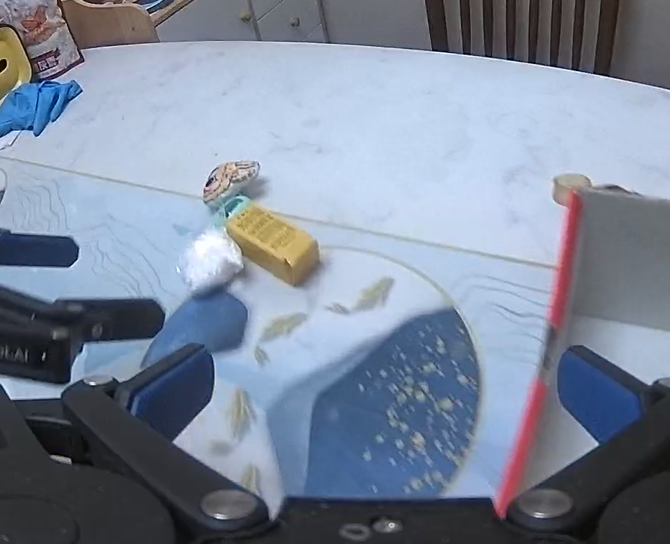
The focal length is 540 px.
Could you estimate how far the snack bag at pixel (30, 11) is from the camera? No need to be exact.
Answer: approximately 74 cm
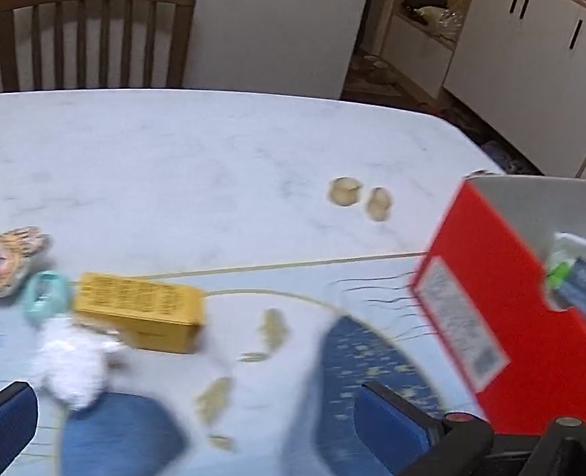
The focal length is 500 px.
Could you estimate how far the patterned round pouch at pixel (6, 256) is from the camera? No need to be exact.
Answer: approximately 29 cm
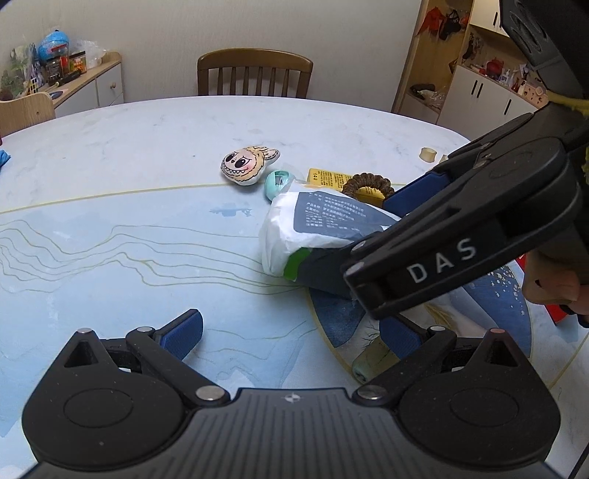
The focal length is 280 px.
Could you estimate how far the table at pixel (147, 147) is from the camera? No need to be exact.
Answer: approximately 30 cm
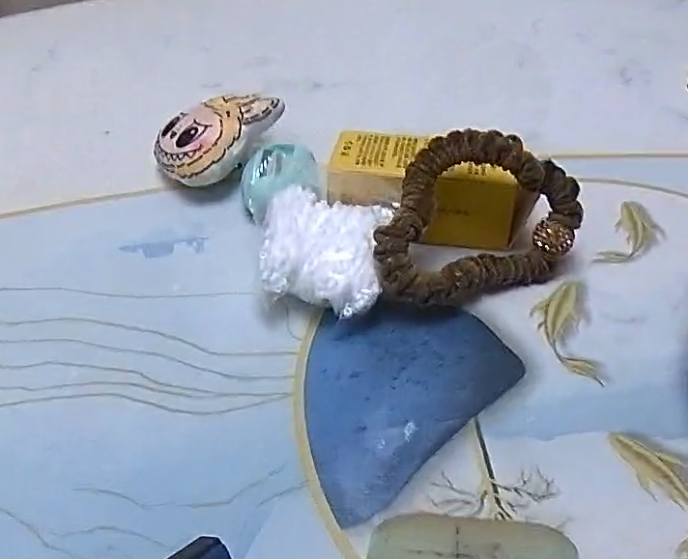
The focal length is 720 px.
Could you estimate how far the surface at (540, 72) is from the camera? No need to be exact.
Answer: approximately 41 cm
